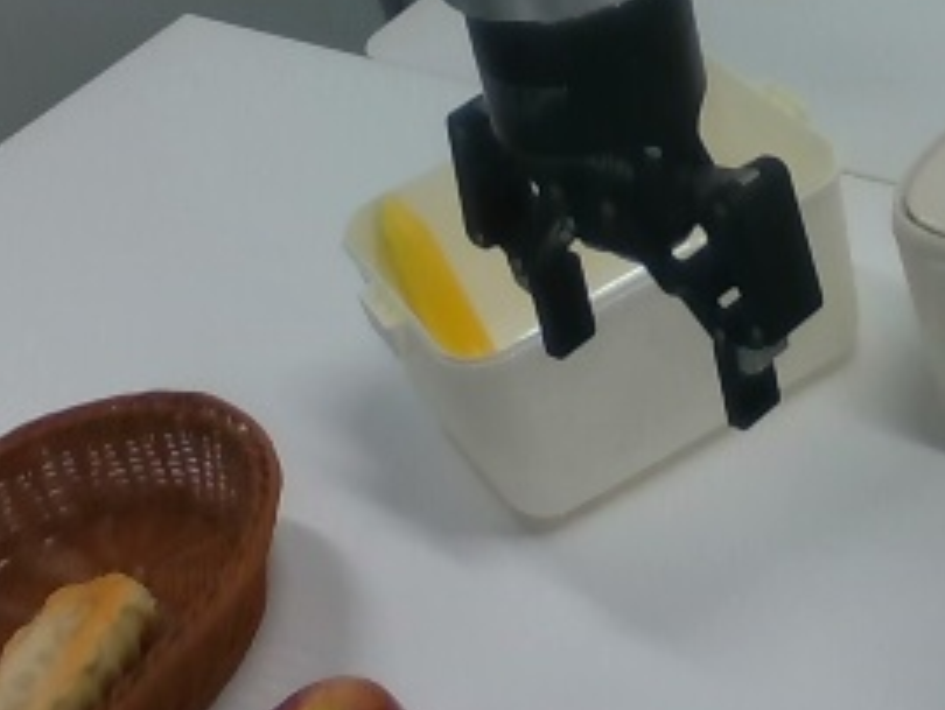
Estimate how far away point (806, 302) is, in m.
0.710
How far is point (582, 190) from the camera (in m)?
0.731
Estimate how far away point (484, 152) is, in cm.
76.2
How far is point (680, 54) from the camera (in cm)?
69.2
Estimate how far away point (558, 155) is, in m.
0.690
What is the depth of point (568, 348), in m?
0.801
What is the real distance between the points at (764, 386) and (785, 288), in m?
0.039
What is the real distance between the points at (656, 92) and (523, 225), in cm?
9.7
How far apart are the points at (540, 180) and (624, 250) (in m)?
0.040
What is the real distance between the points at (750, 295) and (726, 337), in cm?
2.6
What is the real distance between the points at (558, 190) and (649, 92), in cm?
6.3
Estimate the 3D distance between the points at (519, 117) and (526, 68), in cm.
2.1
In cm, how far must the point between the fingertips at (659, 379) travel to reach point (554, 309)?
4.8
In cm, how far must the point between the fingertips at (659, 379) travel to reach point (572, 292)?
4.9
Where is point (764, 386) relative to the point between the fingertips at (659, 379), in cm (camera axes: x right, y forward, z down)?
3.7, -4.6, -0.3
